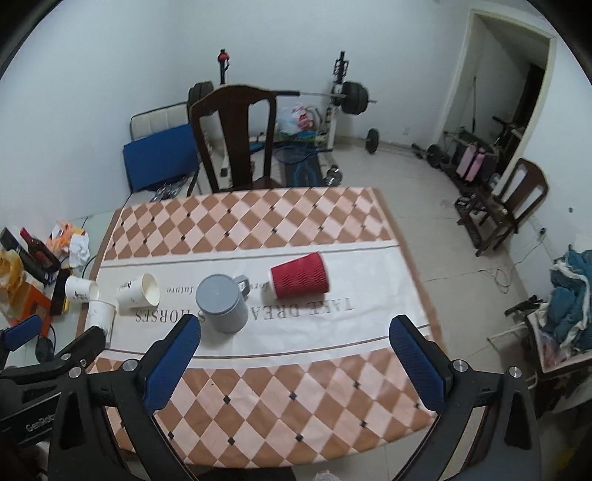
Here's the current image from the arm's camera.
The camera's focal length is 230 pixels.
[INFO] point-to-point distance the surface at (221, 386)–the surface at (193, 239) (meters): 0.378
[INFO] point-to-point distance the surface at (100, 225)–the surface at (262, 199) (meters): 0.599
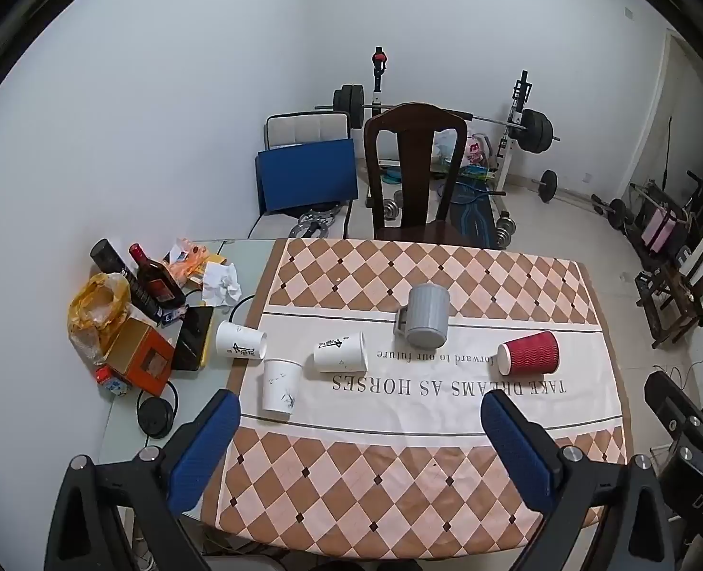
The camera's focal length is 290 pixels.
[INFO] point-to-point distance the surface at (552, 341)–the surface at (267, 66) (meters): 1.568
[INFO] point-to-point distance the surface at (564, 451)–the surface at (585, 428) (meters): 0.608
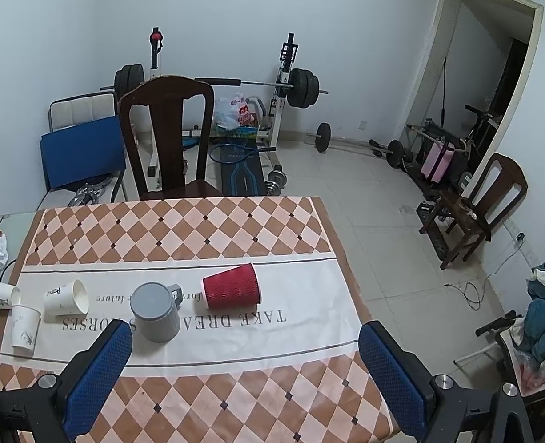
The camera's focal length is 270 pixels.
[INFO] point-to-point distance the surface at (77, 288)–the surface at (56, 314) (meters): 0.080
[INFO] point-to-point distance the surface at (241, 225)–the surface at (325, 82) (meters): 2.241
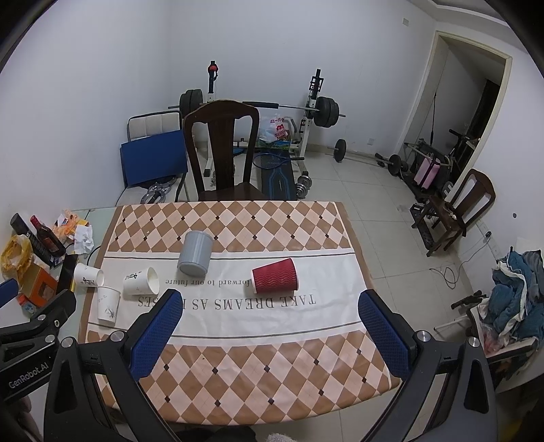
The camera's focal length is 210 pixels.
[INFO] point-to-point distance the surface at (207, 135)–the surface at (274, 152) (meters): 0.963
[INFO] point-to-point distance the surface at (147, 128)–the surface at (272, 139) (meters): 1.248
